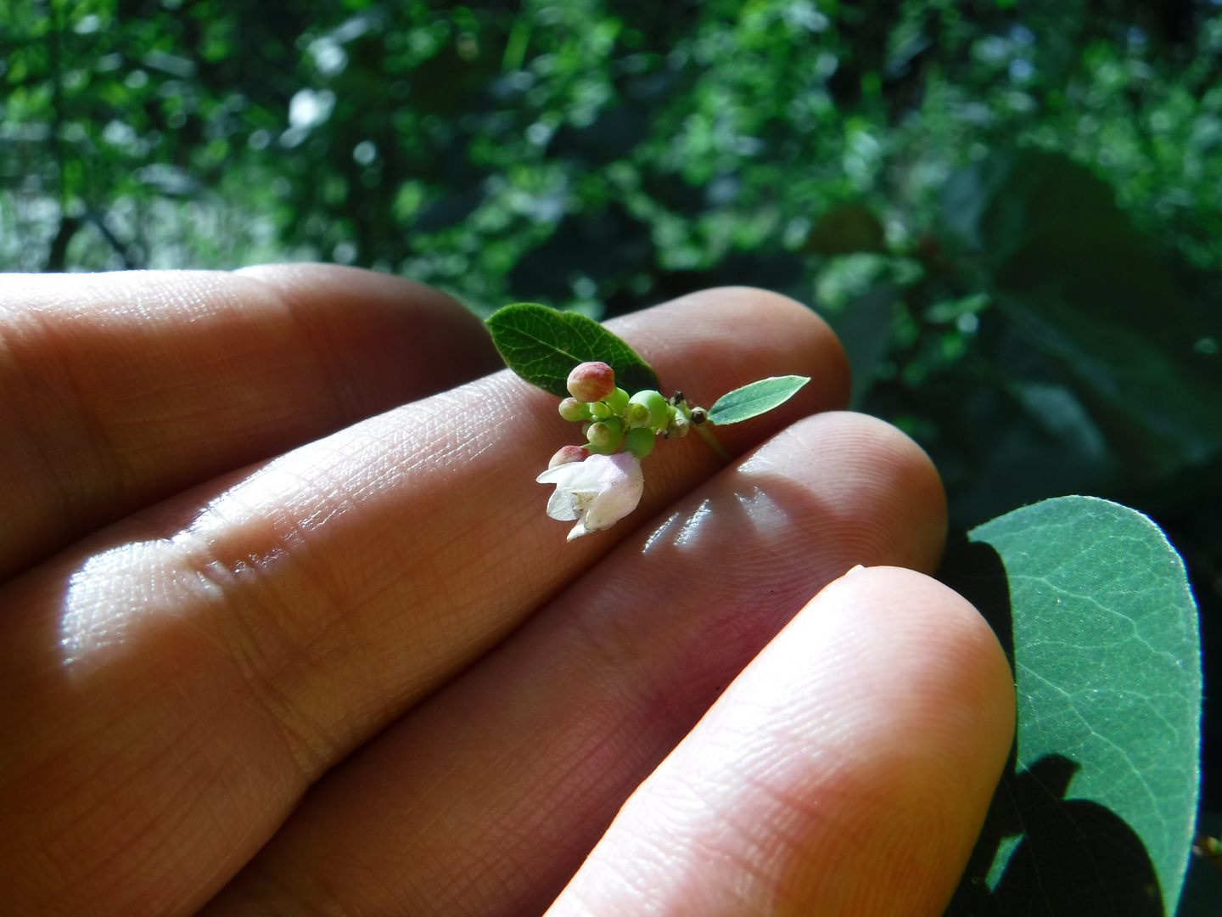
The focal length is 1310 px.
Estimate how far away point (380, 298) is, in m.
0.128
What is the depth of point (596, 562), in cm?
11.1
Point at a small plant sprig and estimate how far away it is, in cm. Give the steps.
Pixel: (610, 408)
Edges: (493, 340), (727, 460)
Size in the image = √((727 − 493)² + (460 − 340)²) = 263 px
Actual size ≈ 2.1 cm
Depth = focal length × actual size ÷ size in the image = 1310 × 2.1 ÷ 263 = 10.5 cm
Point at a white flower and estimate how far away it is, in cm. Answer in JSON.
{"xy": [594, 491], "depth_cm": 10.2}
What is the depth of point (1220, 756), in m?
0.115
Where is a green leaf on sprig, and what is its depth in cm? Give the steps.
Pixel: (563, 347)
Edges: (488, 327), (657, 374)
Size in the image = √((657 − 488)² + (374 − 327)²) = 175 px
Actual size ≈ 1.4 cm
Depth = focal length × actual size ÷ size in the image = 1310 × 1.4 ÷ 175 = 10.5 cm
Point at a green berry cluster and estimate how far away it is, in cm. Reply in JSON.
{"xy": [619, 413], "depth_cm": 10.6}
